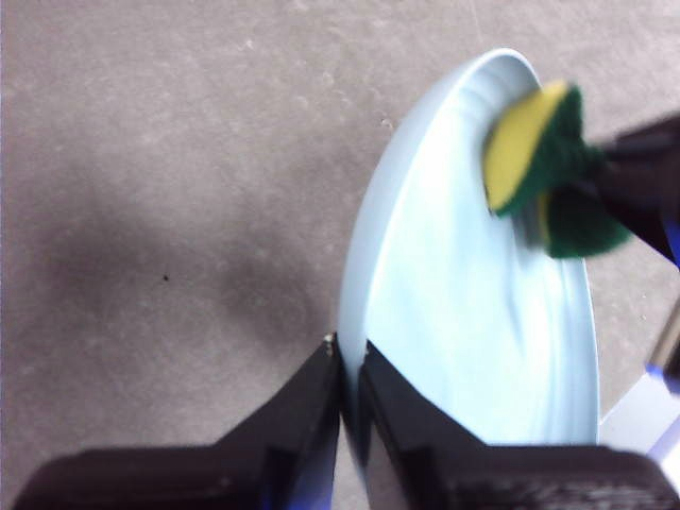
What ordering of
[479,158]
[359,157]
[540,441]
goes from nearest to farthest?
[479,158]
[540,441]
[359,157]

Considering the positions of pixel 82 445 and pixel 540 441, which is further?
pixel 82 445

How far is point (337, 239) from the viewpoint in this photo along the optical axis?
370mm

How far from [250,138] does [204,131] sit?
0.035 meters

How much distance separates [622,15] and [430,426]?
768 millimetres

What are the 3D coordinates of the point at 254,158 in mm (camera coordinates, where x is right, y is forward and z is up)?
(-73, 376, 76)

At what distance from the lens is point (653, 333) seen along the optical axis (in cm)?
44.3

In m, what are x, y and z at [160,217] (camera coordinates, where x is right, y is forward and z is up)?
(-0.127, 0.329, 0.026)

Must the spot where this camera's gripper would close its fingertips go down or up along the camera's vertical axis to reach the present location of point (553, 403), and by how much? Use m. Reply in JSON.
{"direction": "down", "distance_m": 0.041}

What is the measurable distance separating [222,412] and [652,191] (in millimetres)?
251

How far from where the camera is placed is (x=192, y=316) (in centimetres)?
31.0

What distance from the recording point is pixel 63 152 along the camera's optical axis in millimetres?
328

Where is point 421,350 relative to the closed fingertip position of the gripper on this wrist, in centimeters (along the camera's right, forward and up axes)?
(2.3, 2.0, -0.3)

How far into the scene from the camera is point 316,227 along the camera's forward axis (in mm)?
368

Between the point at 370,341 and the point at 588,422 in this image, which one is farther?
the point at 588,422

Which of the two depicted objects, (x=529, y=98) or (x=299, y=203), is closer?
(x=529, y=98)

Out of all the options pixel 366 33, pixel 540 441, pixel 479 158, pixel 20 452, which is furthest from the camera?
pixel 366 33

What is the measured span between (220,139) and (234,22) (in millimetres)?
128

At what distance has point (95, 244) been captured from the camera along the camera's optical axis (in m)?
0.308

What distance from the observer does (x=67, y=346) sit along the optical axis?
281 mm

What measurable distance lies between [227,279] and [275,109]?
160 mm

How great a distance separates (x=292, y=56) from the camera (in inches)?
17.15

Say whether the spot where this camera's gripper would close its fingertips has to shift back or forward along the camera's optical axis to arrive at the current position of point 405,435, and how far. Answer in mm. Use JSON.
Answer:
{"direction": "back", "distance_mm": 52}

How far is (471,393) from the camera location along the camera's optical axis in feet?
0.575

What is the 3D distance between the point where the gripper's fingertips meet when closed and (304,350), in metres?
0.199

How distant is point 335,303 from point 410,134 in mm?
223

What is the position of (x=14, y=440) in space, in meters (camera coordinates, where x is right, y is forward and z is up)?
(-0.177, 0.256, -0.098)
